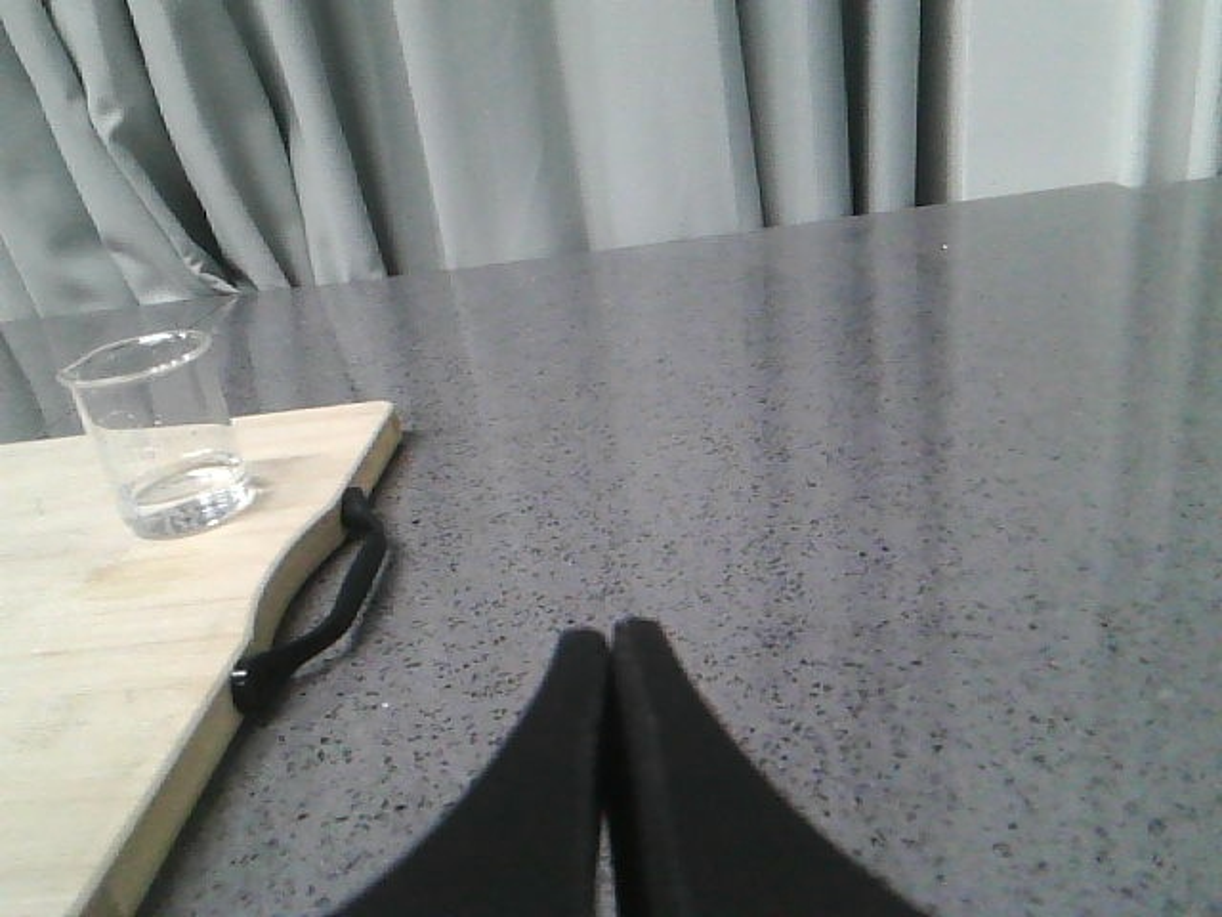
(1) The cup stays where it is. Does the black handle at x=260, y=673 need to move up or down in the image to get there? Format: JSON
Solution: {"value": "up"}
(2) Is it left or right that the black handle needs to move in order to be horizontally centred in the image? Format: JSON
Solution: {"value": "right"}
